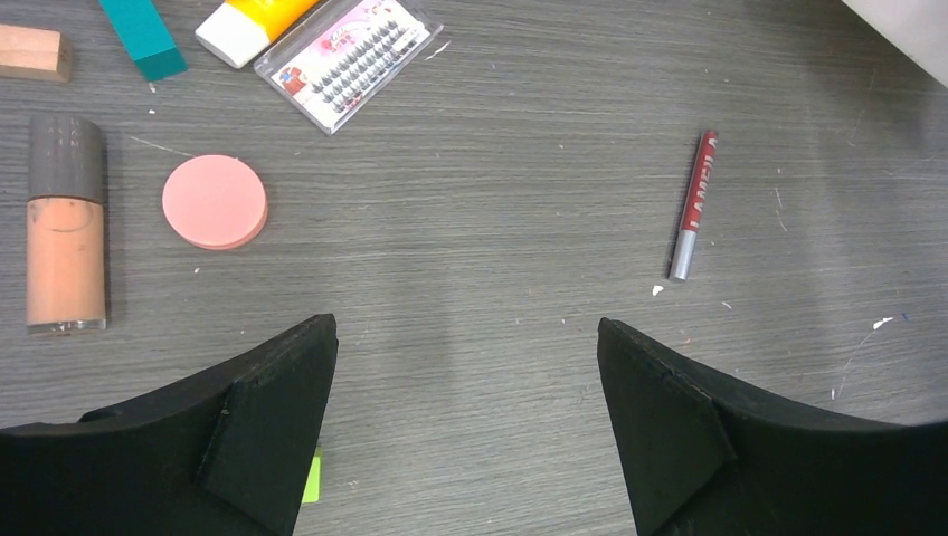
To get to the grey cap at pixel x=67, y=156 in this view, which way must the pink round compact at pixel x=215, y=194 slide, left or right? left
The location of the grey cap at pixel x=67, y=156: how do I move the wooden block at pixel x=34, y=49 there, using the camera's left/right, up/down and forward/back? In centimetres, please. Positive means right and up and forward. +2.9, -6.3, -1.3
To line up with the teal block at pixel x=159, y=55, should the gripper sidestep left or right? left
